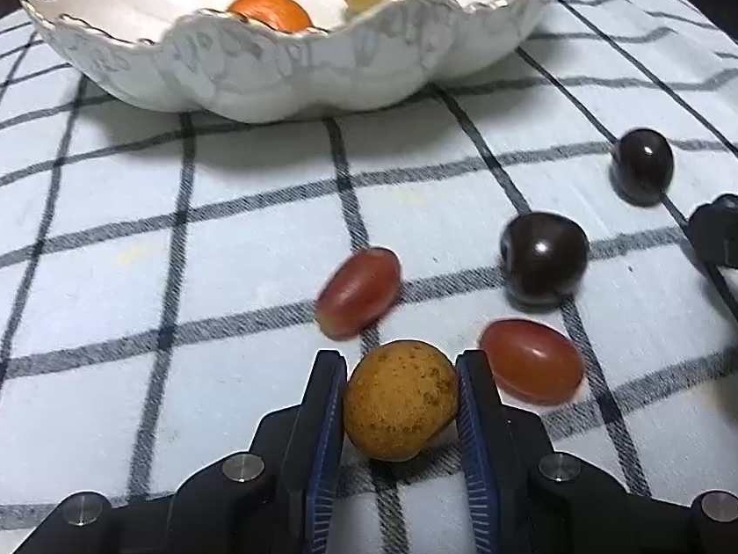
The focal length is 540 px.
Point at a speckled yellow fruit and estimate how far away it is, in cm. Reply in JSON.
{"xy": [401, 403], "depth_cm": 10.2}
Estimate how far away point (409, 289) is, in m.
0.165
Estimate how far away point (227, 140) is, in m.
0.217
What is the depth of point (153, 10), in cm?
28.9
